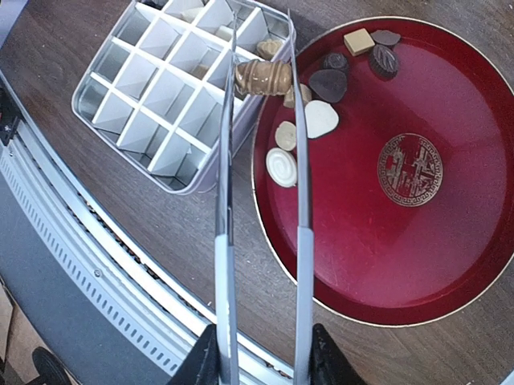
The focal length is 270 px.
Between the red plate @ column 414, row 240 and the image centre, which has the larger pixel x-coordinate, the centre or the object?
the object
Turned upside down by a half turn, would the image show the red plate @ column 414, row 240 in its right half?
no
